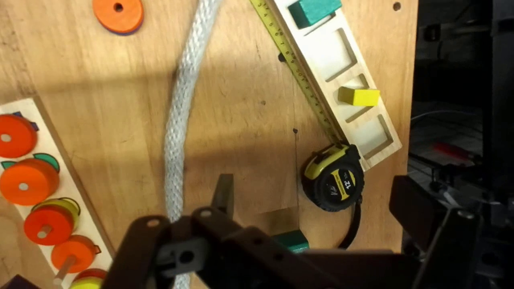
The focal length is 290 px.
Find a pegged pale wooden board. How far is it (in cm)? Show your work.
Pixel: (44, 141)
Edge pixels: (19, 213), (76, 182)
Span in pixels = sqrt((76 - 19)**2 + (213 - 182)**2) = 65 px
Physical span ~ 5.6 cm
Distance from the camera = focal length * physical span / span in pixels = 290 * 5.6 / 65 = 25.0 cm
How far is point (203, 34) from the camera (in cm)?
24.6
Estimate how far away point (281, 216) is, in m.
0.331
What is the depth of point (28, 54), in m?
0.243
